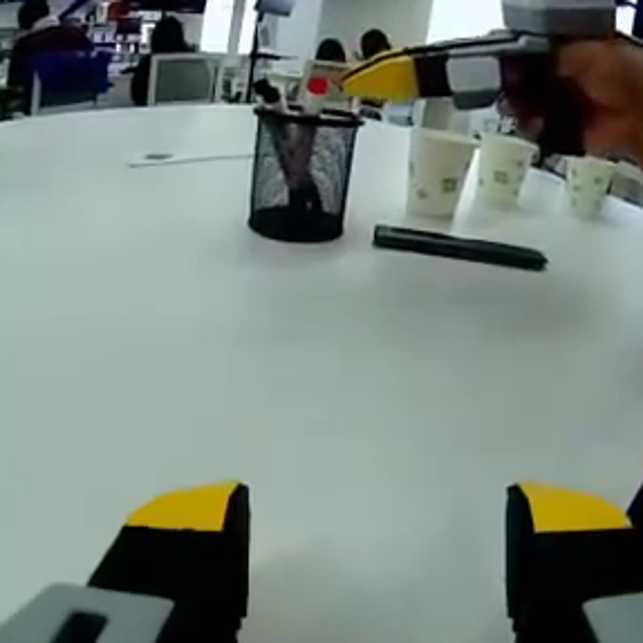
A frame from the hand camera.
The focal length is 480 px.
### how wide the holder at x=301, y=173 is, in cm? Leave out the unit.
8

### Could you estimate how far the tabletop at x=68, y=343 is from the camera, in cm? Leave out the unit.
21

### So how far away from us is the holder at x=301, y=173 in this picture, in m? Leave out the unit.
0.35

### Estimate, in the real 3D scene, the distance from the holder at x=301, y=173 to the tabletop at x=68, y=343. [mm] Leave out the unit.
207

